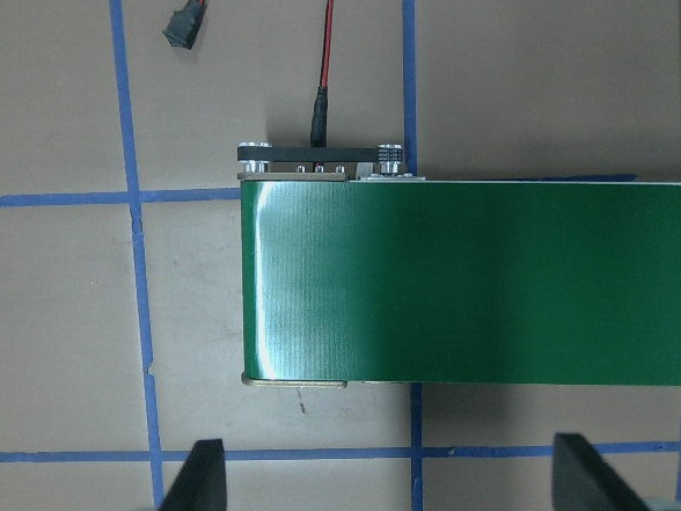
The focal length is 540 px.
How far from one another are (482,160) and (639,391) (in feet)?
0.818

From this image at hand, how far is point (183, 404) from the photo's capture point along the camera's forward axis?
49.1 cm

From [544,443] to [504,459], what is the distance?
3.9 centimetres

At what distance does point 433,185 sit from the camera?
1.270 ft

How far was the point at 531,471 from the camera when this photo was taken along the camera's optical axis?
1.603 feet

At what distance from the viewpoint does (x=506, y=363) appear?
1.313 ft

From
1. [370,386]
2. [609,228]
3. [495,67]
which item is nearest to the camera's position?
[609,228]

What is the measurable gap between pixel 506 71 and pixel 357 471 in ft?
1.228

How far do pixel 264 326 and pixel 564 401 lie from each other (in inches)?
10.97

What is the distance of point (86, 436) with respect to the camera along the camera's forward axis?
0.499 meters

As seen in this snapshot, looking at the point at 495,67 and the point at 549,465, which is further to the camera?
the point at 549,465

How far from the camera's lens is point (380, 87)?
0.447 m

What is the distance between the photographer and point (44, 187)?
468mm

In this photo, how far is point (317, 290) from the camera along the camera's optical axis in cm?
39.9

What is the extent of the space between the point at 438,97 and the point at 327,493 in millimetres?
368

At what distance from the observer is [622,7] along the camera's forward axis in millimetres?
432

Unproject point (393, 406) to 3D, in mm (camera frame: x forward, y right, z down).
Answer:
(485, 48, 136)

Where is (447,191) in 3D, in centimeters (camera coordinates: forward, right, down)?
(38.7, 7.7, -4.6)

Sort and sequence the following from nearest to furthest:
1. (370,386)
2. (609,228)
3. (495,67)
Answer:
(609,228), (495,67), (370,386)

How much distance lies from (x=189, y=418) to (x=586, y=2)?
1.617 feet

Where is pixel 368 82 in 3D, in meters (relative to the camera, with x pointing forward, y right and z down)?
(0.447, 0.024, -0.144)

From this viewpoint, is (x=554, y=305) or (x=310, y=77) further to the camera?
(x=310, y=77)

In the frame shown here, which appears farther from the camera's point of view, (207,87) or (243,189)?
(207,87)
